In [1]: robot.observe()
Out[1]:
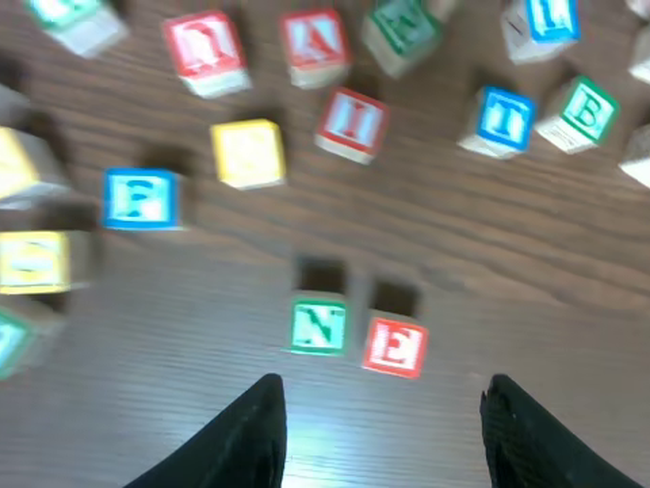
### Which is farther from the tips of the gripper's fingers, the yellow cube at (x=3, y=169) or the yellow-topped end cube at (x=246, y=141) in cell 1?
the yellow cube

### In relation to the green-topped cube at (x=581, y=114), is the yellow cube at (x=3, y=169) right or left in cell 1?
left

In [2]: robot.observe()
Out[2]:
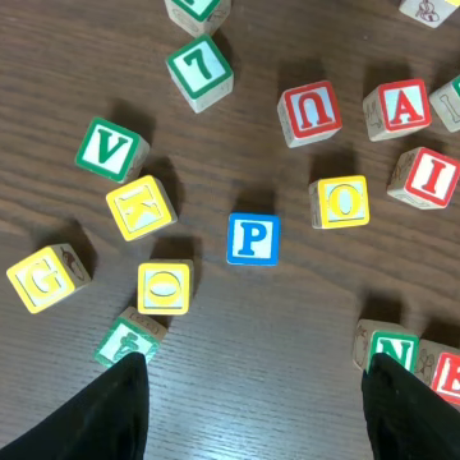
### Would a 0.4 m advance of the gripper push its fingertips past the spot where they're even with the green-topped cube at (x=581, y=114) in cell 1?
yes

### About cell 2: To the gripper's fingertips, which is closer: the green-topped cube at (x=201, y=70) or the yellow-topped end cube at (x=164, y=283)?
the yellow-topped end cube

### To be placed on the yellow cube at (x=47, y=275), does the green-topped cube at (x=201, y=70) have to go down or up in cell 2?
down

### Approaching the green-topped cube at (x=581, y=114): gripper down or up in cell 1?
up

